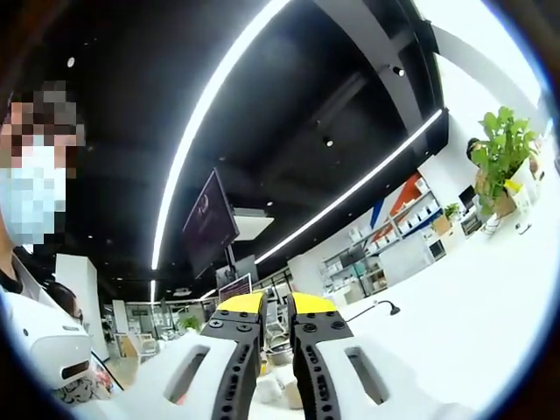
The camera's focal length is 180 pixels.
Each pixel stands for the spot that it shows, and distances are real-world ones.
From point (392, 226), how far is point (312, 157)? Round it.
about 3.3 m
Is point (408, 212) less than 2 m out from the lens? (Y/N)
N
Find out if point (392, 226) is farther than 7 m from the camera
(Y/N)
N
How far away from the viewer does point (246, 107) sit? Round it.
about 2.2 m
